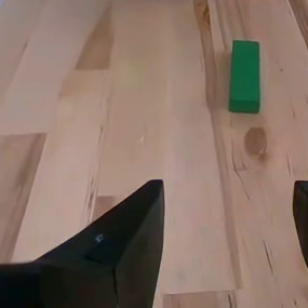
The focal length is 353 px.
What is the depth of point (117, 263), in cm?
6.0
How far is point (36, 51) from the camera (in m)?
0.324
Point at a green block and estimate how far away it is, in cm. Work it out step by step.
Pixel: (243, 73)
Endpoints: (230, 76), (260, 76)
Size in the image = 260 − 230 = 30 px
Real size ≈ 2.3 cm
Distance = focal length × real size / size in the image = 353 × 2.3 / 30 = 27.1 cm
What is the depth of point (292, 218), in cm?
21.9
